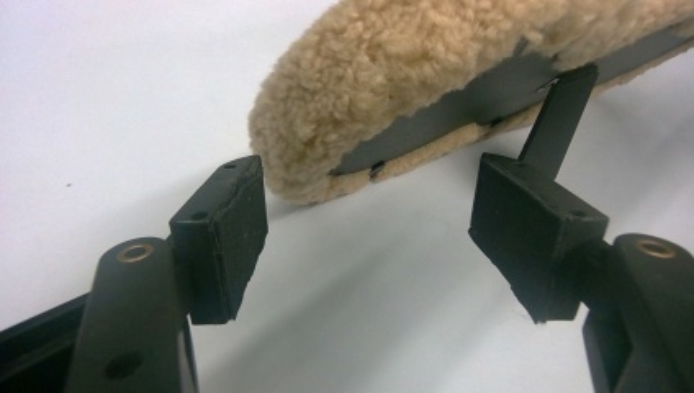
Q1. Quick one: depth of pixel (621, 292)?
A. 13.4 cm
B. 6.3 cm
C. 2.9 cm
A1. B

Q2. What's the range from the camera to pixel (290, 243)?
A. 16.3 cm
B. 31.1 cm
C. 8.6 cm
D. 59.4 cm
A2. A

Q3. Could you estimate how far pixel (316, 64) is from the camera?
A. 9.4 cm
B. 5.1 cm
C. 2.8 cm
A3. A

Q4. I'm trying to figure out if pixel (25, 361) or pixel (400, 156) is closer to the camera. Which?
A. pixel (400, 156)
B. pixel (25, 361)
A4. B

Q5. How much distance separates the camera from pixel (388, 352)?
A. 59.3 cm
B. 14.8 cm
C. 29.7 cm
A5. B

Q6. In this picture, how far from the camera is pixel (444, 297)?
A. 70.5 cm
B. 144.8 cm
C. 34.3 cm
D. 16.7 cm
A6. D

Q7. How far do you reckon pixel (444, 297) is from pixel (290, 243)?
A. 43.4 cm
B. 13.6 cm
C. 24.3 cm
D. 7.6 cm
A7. D

